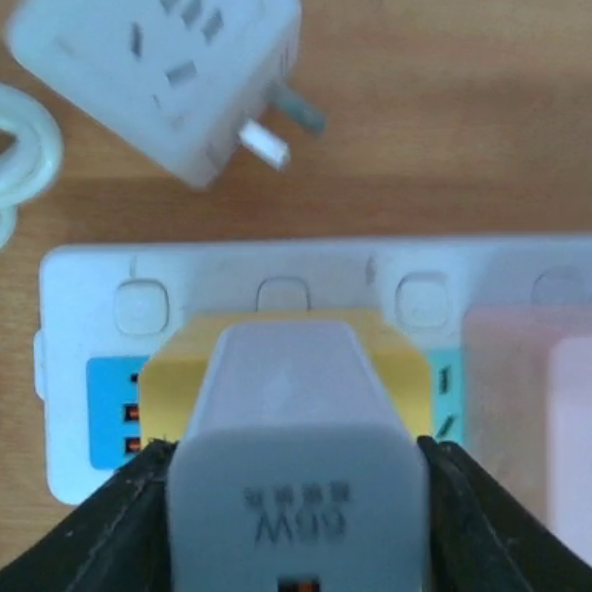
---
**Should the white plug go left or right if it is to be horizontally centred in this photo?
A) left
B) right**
B

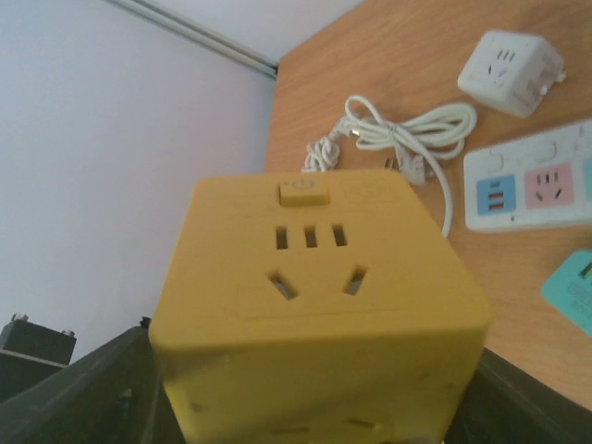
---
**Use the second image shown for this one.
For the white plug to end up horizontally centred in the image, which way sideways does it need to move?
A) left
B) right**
A

